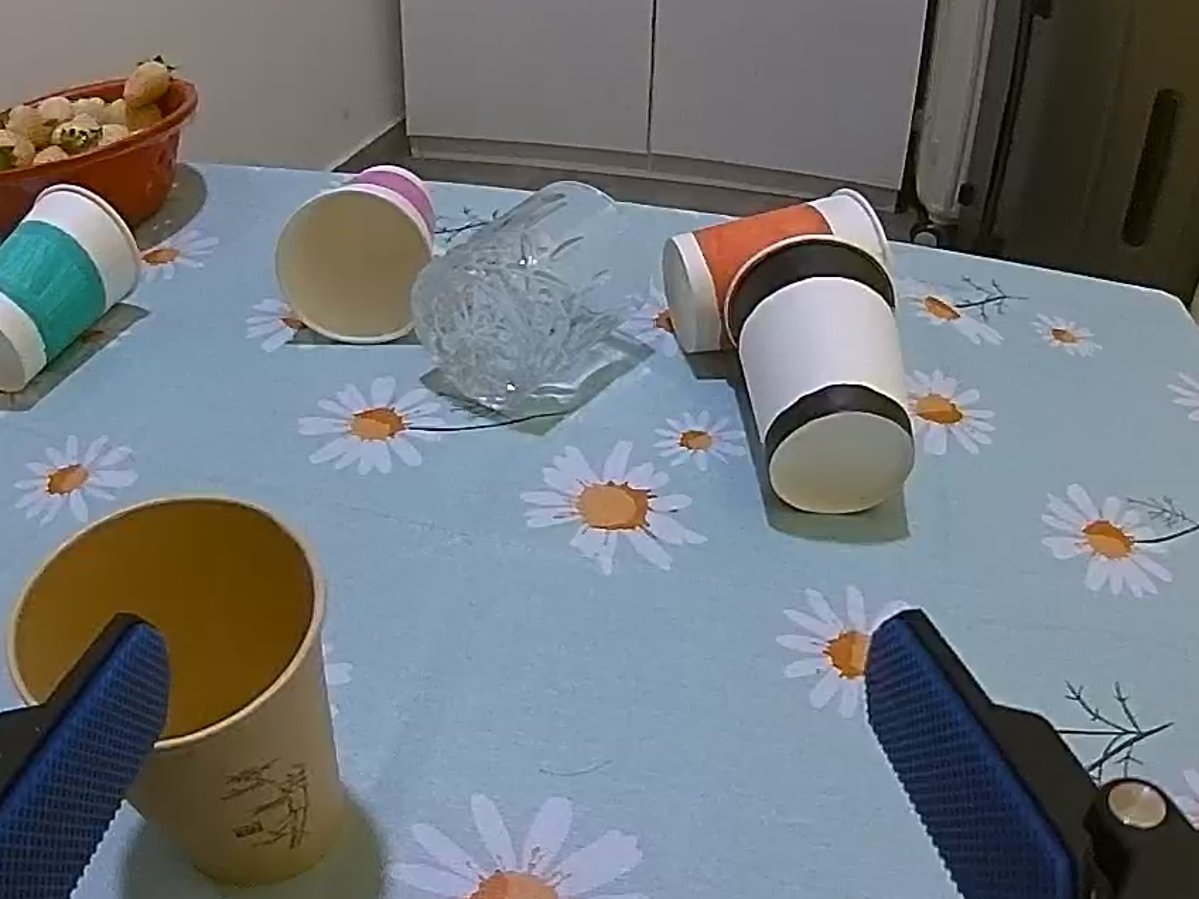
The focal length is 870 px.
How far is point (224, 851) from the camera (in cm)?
17.5
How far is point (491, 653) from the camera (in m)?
0.262
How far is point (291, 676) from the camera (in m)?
0.152
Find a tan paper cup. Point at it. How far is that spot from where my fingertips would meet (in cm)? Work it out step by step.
Where the fingertips would meet: at (518, 624), depth ~ 12.9 cm
Tan paper cup: at (352, 253), depth ~ 39.0 cm
Forward = object depth - fingertip depth = 39.0 - 12.9 = 26.1 cm
Right of the fingertips ~ -7.4 cm
Down from the fingertips ~ -9.7 cm
Distance = sqrt(forward**2 + right**2 + down**2) = sqrt(26.1**2 + (-7.4)**2 + (-9.7)**2) = 28.8 cm
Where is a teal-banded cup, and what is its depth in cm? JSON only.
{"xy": [62, 266], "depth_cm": 37.9}
